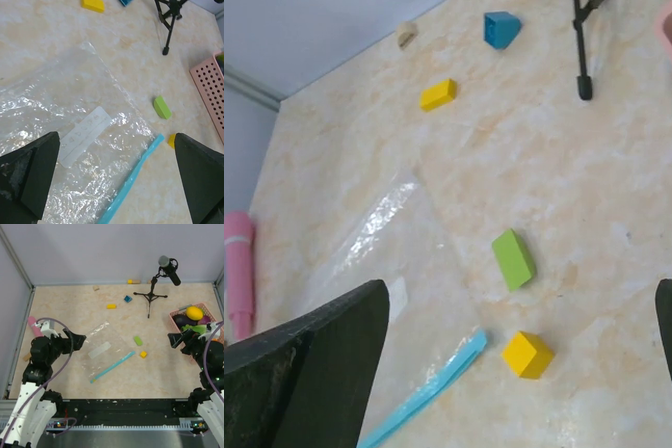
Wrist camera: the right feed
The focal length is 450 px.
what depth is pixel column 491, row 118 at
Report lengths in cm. Somewhere near 48.9 cm.
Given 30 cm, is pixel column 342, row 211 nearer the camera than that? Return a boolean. False
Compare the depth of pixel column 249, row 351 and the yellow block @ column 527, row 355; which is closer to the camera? Pixel column 249, row 351 is closer.
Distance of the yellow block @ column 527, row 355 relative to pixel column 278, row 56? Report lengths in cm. About 77.1 cm apart.
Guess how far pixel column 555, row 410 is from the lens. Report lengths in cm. 32.5 cm, roughly.
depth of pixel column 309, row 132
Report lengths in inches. The depth is 32.2 in.
